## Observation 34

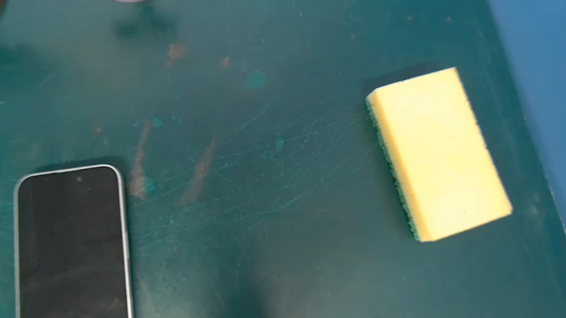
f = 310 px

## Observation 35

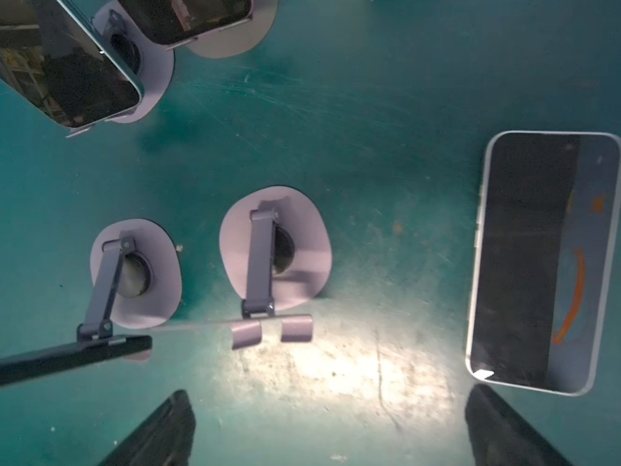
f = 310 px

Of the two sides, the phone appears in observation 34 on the left.
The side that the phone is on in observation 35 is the right.
